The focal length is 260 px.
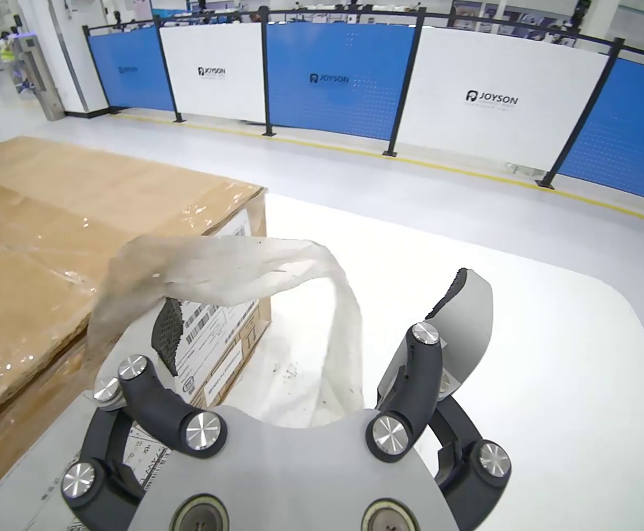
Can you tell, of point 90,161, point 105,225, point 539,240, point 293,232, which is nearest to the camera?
point 105,225

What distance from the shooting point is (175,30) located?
8.337 feet

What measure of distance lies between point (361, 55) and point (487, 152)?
1.455 meters

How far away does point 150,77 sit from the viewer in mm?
2951

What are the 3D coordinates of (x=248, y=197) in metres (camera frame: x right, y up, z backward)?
(-0.054, 0.046, -0.176)

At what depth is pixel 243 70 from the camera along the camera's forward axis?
2.642m

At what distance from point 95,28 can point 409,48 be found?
12.140 ft

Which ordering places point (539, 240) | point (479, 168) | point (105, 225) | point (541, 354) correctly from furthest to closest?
point (479, 168)
point (539, 240)
point (541, 354)
point (105, 225)

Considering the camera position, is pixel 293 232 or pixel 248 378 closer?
pixel 248 378

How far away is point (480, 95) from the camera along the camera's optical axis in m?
2.135

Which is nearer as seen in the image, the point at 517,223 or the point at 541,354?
the point at 541,354

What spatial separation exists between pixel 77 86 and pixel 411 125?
405.8 cm

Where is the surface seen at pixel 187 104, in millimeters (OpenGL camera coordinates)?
(-1738, 2033, -3071)

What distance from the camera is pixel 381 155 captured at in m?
2.612

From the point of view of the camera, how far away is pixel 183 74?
9.303ft

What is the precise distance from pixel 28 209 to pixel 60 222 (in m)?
0.037

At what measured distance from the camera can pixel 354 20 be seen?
7.098ft

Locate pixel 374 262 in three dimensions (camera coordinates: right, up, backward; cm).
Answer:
(6.8, 0.1, -38.2)

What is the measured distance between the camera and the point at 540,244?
1.689 m

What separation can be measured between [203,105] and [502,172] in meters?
3.430

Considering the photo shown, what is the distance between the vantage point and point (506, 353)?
0.290 meters

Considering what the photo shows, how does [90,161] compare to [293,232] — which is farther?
[293,232]

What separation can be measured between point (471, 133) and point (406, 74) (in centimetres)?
78.6
